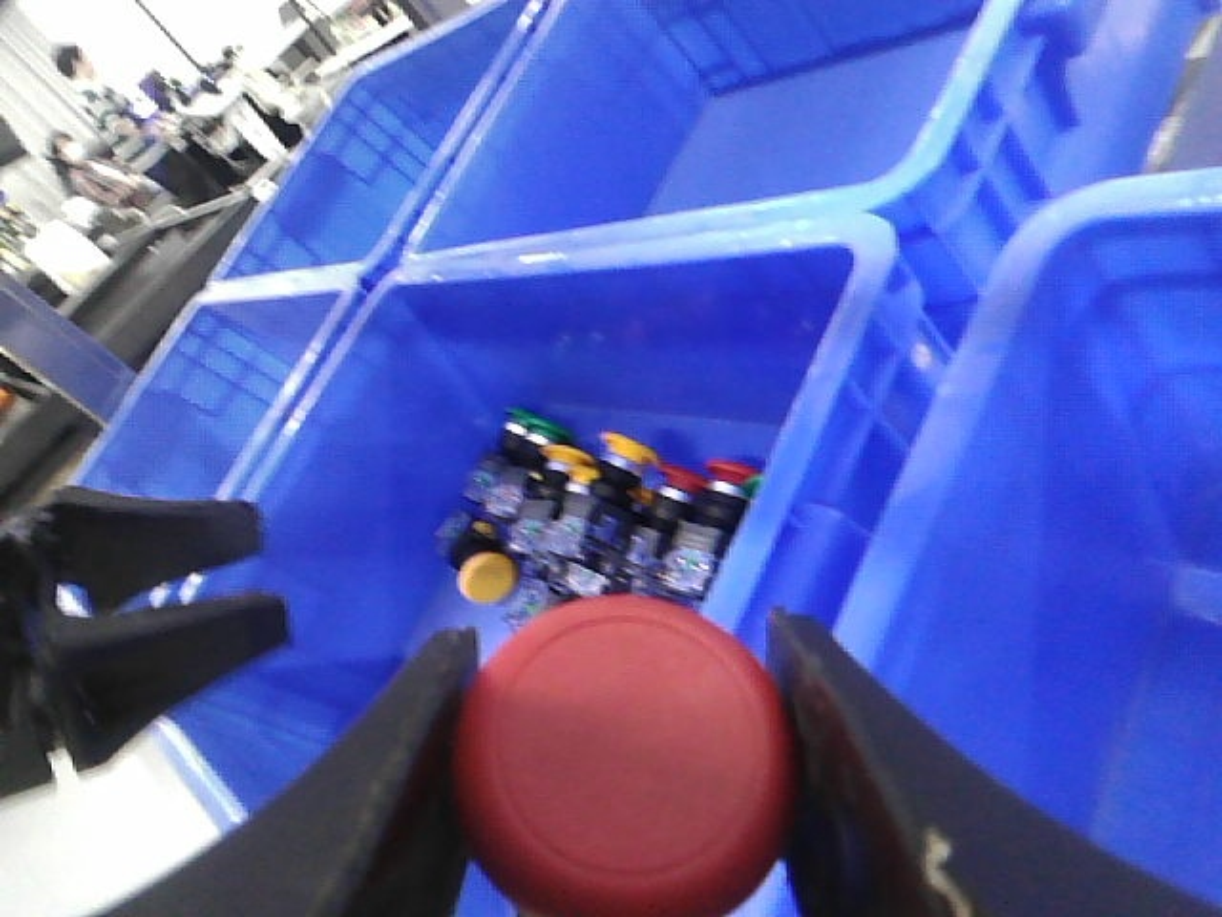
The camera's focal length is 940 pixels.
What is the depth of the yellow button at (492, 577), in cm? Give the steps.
Physical size ≈ 3.9 cm
Edge pixels: (459, 577), (516, 577)
Apparent size = 516 - 459 = 57 px
Distance from the camera = focal length · physical size / apparent size = 940 · 3.9 / 57 = 64.3 cm
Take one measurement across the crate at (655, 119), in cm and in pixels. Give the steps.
Physical size ≈ 44.1 cm
Edge pixels: (453, 170), (1137, 170)
Apparent size = 1137 - 453 = 684 px
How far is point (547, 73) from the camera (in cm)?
72.5
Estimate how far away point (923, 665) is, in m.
0.27
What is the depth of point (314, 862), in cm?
6.8
